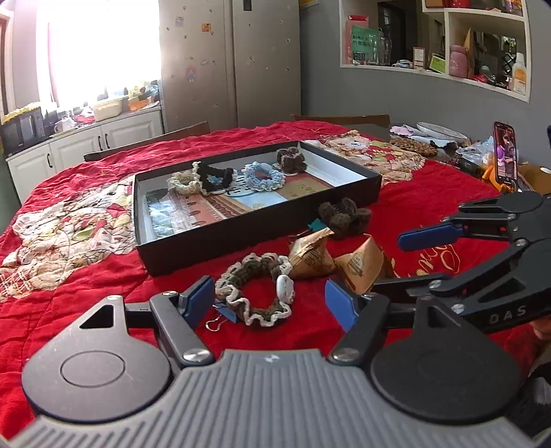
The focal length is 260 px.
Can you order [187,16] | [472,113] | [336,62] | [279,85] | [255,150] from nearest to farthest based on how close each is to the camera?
[255,150], [472,113], [187,16], [336,62], [279,85]

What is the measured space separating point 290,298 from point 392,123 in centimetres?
107.1

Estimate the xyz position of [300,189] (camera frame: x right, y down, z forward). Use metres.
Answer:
(0.041, -0.044, 0.377)

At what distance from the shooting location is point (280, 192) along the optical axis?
0.370 m

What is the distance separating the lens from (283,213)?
0.899 feet

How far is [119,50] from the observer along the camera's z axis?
151.5 centimetres

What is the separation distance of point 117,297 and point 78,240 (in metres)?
0.286

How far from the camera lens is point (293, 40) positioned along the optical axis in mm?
1392

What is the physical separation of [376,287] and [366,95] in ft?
4.387

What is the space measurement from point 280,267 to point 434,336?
0.160 metres

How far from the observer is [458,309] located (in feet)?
0.306

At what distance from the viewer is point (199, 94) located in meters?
1.337

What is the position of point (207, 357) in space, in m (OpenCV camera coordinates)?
(-0.017, 0.036, 0.058)

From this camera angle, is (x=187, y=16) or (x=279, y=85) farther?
(x=279, y=85)

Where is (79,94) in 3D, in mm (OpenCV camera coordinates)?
(-1651, -1059, 1530)

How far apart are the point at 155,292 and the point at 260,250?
0.378 ft

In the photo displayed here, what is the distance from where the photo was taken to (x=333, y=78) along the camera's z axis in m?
1.376

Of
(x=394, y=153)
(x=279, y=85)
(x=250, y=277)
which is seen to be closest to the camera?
(x=250, y=277)

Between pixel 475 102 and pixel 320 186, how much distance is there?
844 millimetres

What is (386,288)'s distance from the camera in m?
0.154

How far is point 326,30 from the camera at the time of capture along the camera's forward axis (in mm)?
1266

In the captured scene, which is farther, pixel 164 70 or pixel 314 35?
pixel 314 35

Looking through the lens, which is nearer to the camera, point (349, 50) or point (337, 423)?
point (337, 423)
